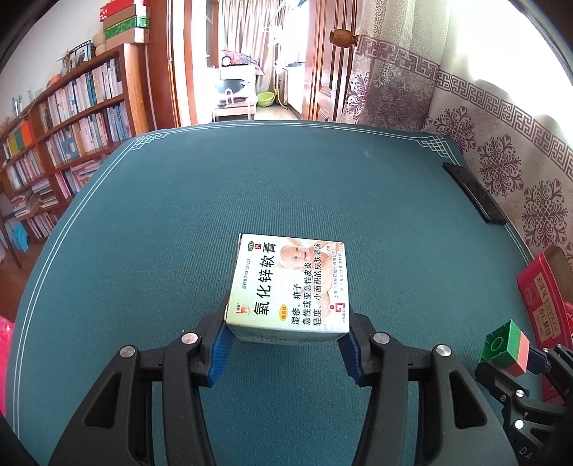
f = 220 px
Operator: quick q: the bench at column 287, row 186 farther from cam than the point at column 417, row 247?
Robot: Yes.
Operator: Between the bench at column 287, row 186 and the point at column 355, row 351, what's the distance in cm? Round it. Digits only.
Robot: 21
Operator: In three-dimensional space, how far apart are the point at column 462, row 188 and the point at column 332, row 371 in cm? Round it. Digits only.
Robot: 38
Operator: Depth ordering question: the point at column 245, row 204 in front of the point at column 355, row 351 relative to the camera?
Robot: No.
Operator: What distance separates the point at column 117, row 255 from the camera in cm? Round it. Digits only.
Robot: 18
